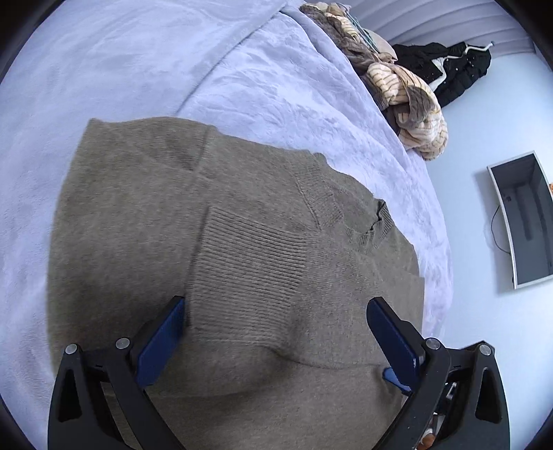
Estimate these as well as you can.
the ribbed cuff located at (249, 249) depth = 14.0 centimetres.
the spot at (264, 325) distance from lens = 13.3 centimetres.
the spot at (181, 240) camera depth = 11.4 centimetres.
